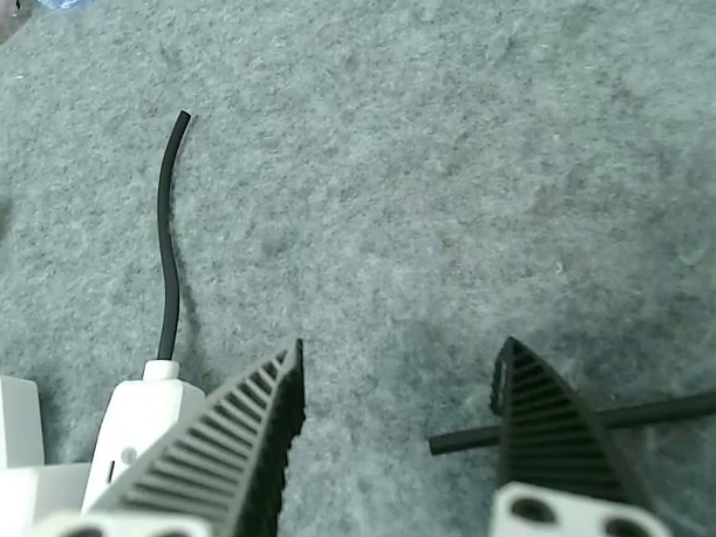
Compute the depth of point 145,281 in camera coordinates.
approximately 225mm

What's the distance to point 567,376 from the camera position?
approximately 156mm

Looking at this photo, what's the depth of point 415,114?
approximately 215mm

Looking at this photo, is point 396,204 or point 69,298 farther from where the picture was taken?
point 69,298

